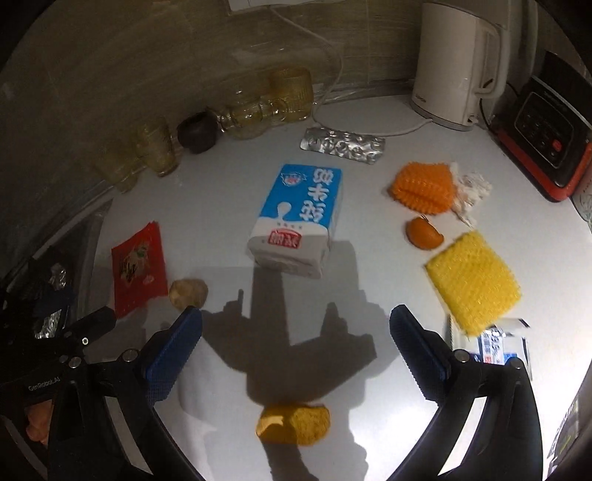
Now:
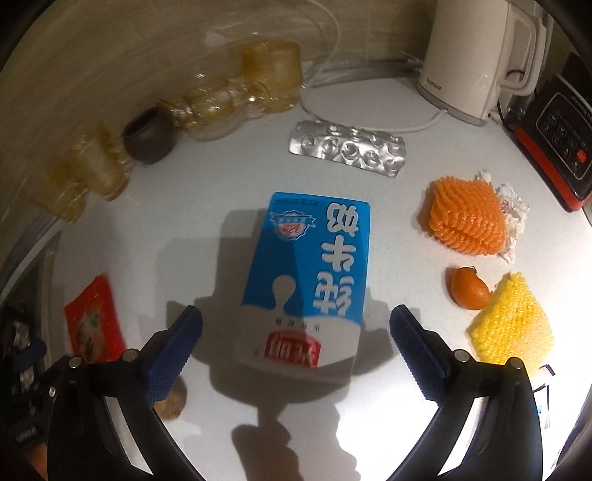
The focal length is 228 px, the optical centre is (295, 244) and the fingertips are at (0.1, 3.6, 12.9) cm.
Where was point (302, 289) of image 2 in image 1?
[294, 208]
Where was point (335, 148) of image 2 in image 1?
[331, 145]
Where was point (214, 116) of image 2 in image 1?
[248, 122]
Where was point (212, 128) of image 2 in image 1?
[245, 130]
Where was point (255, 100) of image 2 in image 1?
[278, 112]
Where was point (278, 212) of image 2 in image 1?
[285, 173]
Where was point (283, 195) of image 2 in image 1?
[290, 165]
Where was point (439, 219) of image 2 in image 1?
[396, 184]
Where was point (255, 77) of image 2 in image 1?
[278, 95]
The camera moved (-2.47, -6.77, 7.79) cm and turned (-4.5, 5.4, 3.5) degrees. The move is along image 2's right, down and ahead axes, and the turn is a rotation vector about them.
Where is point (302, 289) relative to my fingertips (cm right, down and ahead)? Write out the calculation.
Same point in image 1: (294, 208)
Lens distortion: small
Without the rotation = (294, 208) rotated by (4.5, -5.4, -3.5) degrees = (269, 190)
Shift in y = 190 − 289 = -99 px
Pixels from centre = 190 − 244 = -54 px
Depth = (focal length × move down − pixels from centre × move ahead) ÷ shift = (228 × (-6.77) − (-54) × 7.79) ÷ (-99) = (-1543.56 − (-420.66)) ÷ (-99) = -1122.9 ÷ (-99) = 11.3 cm
Right of the camera = (x − centre x) × depth ÷ focal length = (302 − 295) × 11.3 ÷ 228 = 0.3 cm
Down from the camera = (y − centre y) × depth ÷ focal length = (289 − 244) × 11.3 ÷ 228 = 2.2 cm
From the fingertips = (right, down, depth) − fingertips = (0.3, 2.2, 11.3) − (0.1, 3.6, 12.9) = (0.2, -1.4, -1.6) cm
Is that point where the fingertips would close? maybe
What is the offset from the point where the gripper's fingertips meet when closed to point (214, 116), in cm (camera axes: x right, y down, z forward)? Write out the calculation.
Same point in image 1: (248, 122)
Lens distortion: noticeable, but triangulation still works here
Without the rotation = (248, 122) rotated by (4.5, -5.4, -3.5) degrees = (214, 98)
Shift in y = 98 − 116 = -18 px
Pixels from centre = 98 − 244 = -146 px
Depth = (focal length × move down − pixels from centre × move ahead) ÷ shift = (228 × (-6.77) − (-146) × 7.79) ÷ (-18) = (-1543.56 − (-1137.34)) ÷ (-18) = -406.22 ÷ (-18) = 22.6 cm
Right of the camera ≈ -9.5 cm
Down from the camera ≈ -15.0 cm
From the fingertips = (right, down, depth) − fingertips = (-9.5, -15.0, 22.6) − (0.1, 3.6, 12.9) = (-9.6, -18.6, 9.7) cm
Is that point where the fingertips would close? no
